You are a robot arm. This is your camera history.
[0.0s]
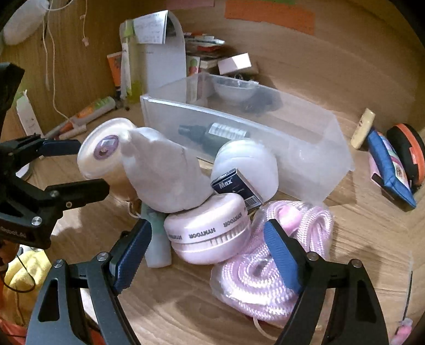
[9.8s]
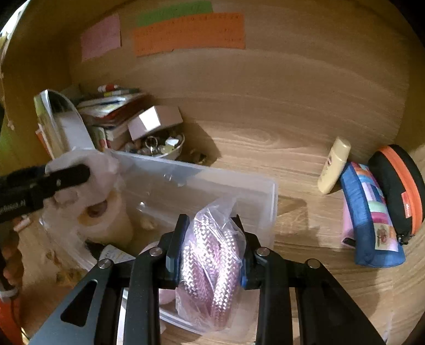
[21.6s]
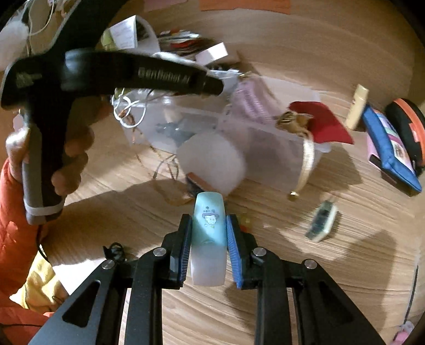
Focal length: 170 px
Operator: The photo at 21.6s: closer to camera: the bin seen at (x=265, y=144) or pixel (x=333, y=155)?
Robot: the bin seen at (x=265, y=144)
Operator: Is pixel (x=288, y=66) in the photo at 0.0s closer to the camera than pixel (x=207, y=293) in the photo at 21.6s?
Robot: no
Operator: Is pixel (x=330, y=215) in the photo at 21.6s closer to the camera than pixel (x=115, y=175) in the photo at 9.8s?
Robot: yes
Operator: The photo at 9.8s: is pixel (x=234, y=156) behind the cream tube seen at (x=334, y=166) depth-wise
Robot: yes
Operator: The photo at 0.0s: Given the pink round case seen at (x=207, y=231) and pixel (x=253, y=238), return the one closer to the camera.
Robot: the pink round case seen at (x=207, y=231)
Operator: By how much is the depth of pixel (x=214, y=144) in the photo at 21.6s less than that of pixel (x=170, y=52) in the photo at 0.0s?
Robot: 13.8cm
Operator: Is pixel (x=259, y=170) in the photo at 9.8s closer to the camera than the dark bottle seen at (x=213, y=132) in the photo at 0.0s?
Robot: no
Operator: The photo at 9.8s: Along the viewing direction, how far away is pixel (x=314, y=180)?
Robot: roughly 28.1cm
